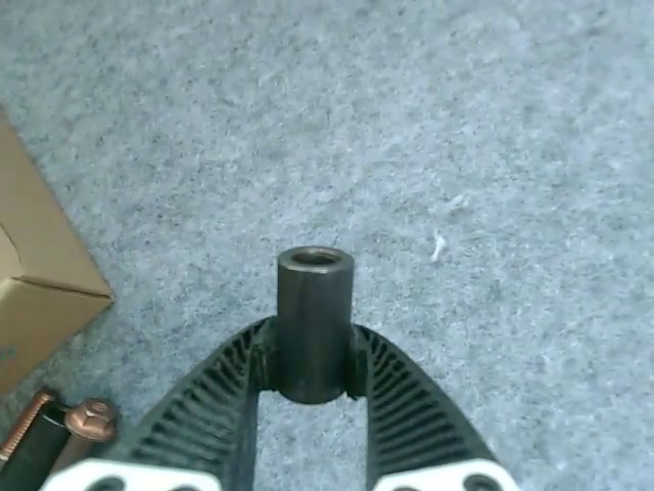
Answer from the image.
| point [215, 369] or point [420, 284] farther away | point [420, 284] |
| depth reading for point [559, 420] (millimeters) | 162 |
| Euclidean distance point [420, 284] to point [215, 369] (millimeters) | 101 |
| depth at point [153, 335] (millimeters) | 200 |
| distance from point [559, 420] to point [153, 335] (millimeters) | 163 |
| viewer distance to point [454, 211] (millimeters) | 185 |
| point [151, 339] depth estimate (millimeters) | 200 |
| lens-to-point [462, 115] distance (millimeters) | 193 |
